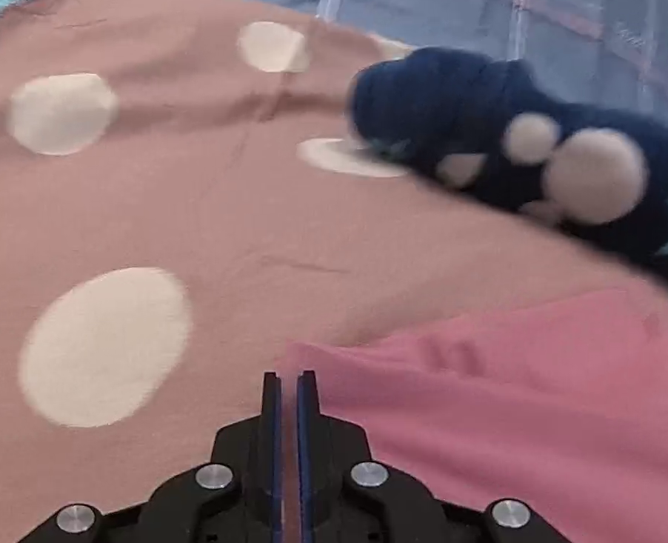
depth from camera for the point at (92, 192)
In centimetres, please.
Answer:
21 cm.
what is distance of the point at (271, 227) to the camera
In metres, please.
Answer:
0.20 m.
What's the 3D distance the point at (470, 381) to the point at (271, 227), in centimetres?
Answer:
11 cm.
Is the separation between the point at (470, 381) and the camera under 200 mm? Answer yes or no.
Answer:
Yes.
